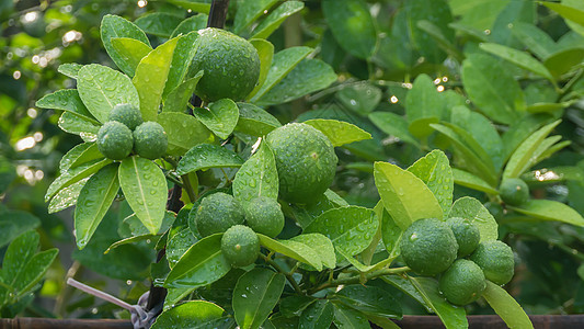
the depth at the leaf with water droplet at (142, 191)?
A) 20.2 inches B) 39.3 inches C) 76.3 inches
A
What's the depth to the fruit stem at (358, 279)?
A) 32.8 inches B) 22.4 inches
B
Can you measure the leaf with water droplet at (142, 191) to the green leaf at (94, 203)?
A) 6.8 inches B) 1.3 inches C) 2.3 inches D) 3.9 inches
B
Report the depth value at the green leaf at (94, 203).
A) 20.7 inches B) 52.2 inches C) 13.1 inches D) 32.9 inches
A
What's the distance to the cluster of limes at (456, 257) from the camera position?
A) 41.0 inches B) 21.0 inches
B
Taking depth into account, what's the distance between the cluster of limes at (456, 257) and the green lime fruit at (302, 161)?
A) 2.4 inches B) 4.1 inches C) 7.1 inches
B
